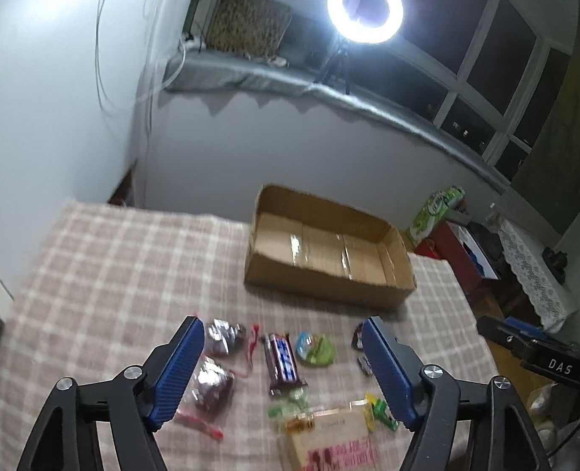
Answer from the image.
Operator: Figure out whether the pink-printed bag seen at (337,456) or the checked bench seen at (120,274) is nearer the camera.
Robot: pink-printed bag
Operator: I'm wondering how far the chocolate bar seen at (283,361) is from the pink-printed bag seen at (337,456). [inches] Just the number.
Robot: 4.7
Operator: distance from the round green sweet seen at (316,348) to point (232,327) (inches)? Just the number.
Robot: 4.0
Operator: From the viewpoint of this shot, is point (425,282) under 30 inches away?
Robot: yes
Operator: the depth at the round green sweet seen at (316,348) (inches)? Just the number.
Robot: 11.3
